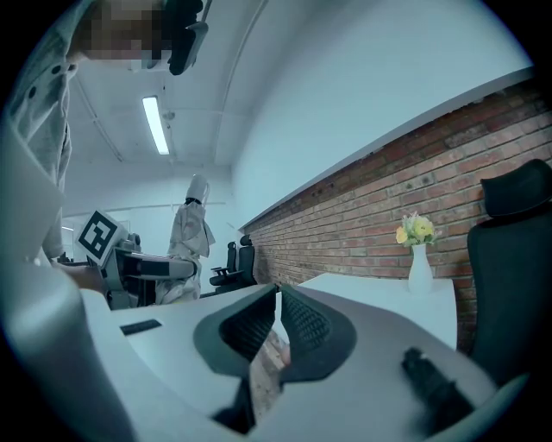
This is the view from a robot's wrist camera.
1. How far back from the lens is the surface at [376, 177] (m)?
About 0.592 metres from the camera.
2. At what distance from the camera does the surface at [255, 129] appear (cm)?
It's about 164.7 centimetres away.
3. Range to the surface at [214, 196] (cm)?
Roughly 298.5 centimetres from the viewpoint.
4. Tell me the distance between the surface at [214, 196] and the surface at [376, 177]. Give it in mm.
About 3196 millimetres apart.
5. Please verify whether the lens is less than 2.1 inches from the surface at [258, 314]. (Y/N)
N
